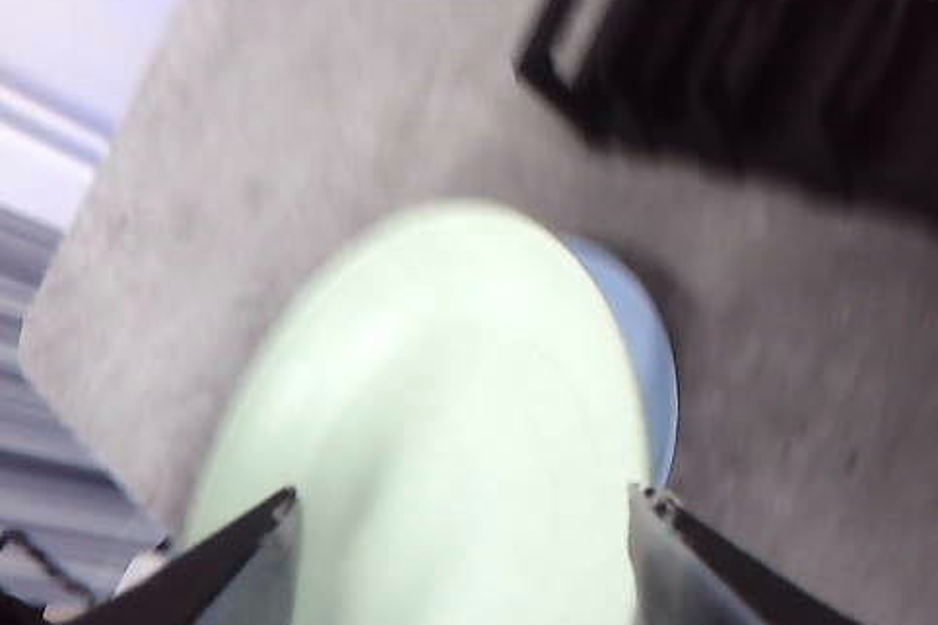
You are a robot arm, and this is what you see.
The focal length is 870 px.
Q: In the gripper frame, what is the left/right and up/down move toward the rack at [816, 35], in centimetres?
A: Right: 16.2 centimetres, up: 5.6 centimetres.
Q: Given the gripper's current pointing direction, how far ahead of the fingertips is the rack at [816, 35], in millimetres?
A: 334 millimetres.
